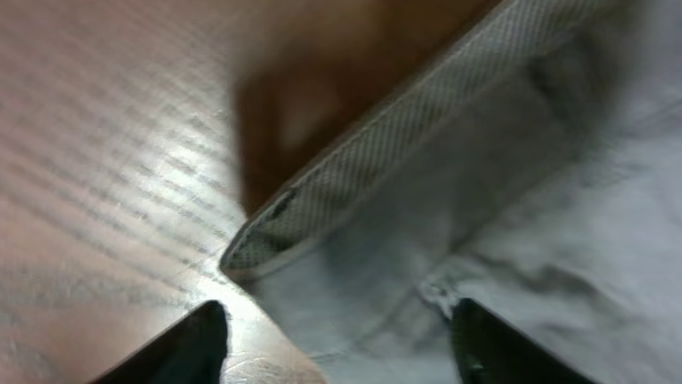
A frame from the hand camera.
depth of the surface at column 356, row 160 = 10.3 cm
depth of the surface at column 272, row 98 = 10.5 cm
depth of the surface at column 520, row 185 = 11.3 cm
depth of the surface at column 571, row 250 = 12.5 cm
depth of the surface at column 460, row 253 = 11.3 cm
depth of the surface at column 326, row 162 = 10.6 cm
